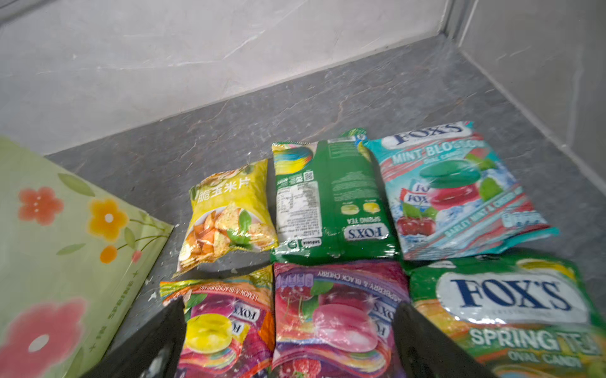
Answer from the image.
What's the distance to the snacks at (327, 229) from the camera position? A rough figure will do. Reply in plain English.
The snacks at (327, 229) lie at roughly 0.23 meters from the camera.
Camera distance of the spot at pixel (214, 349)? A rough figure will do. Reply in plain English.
The camera's distance to the spot at pixel (214, 349) comes out to 0.19 meters.
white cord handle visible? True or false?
False
